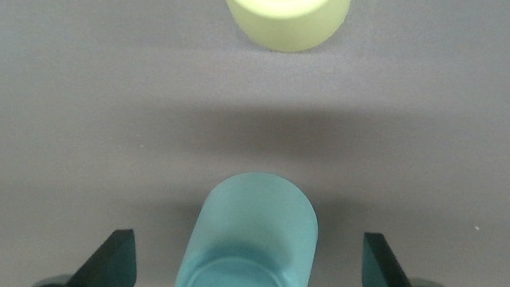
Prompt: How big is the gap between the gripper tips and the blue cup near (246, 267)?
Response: 1.1cm

